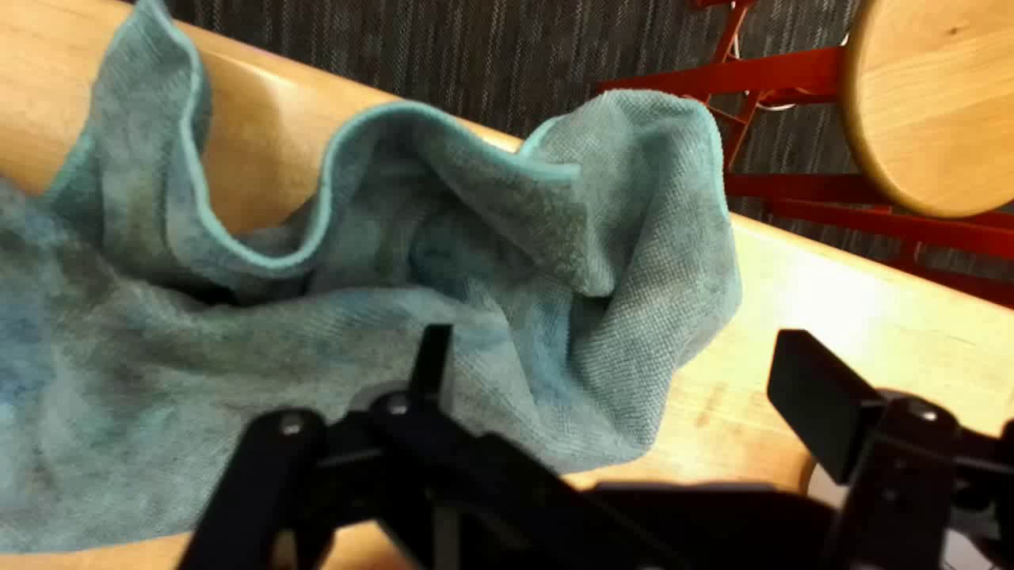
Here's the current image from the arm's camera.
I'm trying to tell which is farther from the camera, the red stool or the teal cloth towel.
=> the red stool
